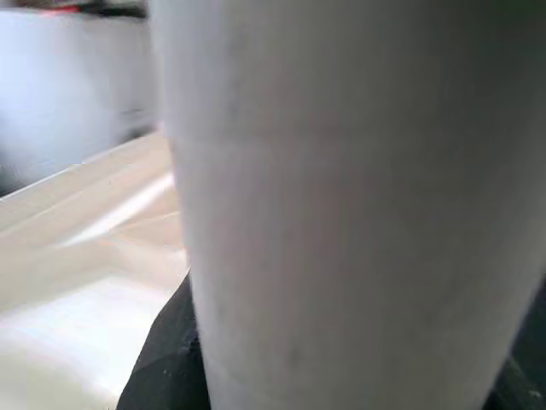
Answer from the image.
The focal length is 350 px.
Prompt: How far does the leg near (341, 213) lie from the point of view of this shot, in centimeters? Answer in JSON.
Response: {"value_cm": 5.4}

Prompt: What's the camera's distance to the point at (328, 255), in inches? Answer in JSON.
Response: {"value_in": 2.2}

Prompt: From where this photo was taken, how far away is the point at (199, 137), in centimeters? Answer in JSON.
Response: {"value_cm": 6.0}

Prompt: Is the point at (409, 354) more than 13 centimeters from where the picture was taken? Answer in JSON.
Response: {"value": false}

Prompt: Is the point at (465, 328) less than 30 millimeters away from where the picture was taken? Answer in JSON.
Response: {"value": false}

